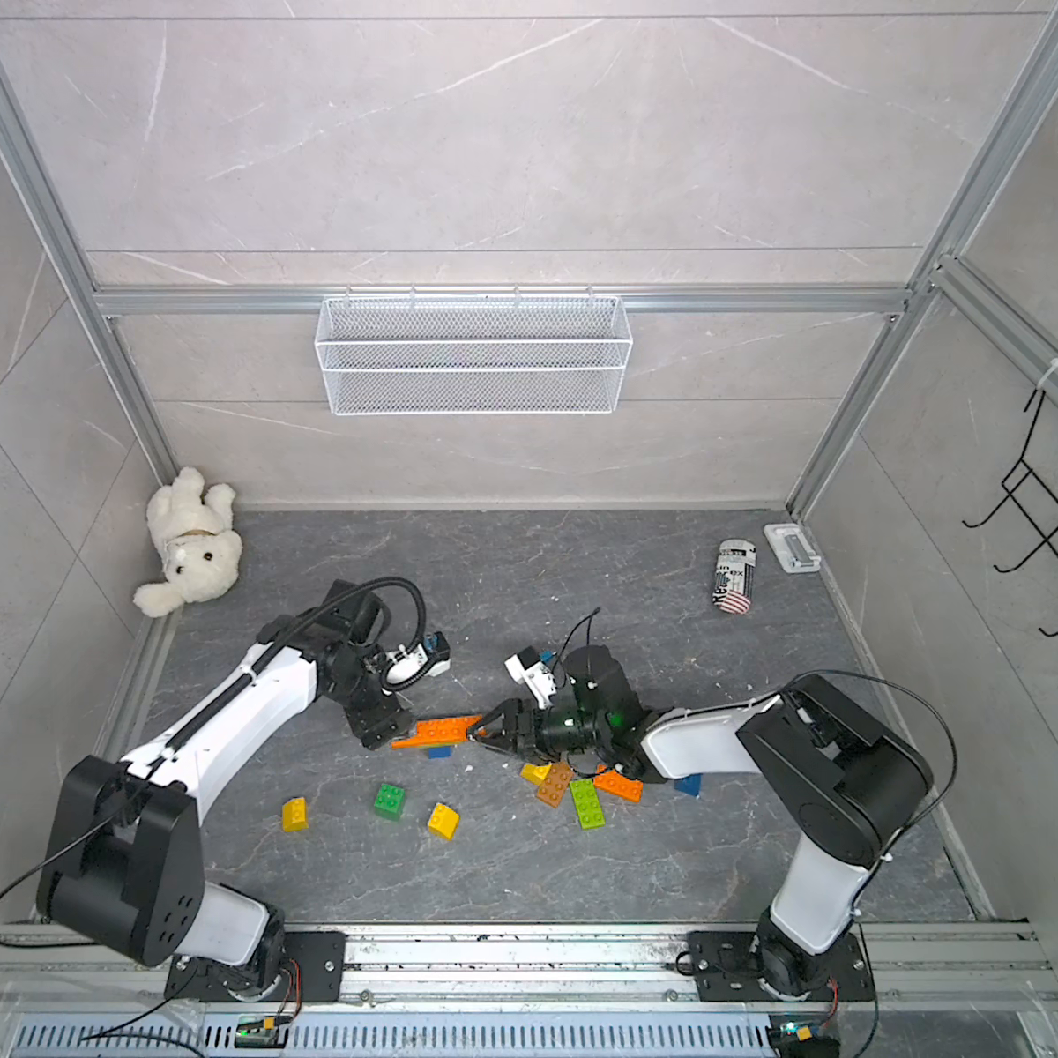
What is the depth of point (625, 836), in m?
0.849
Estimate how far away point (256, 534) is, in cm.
120.0
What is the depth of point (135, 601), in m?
1.045
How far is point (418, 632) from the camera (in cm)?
74.9
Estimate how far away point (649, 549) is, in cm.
117.1
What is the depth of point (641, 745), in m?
0.702
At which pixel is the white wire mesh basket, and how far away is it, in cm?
(569, 363), 95.5 cm
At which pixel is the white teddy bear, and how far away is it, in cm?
(198, 545), 105.3 cm
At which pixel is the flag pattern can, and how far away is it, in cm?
(734, 555), 111.1 cm
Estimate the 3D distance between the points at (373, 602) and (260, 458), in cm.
57.4
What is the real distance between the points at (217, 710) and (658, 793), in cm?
62.9
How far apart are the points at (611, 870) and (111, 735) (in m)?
0.768
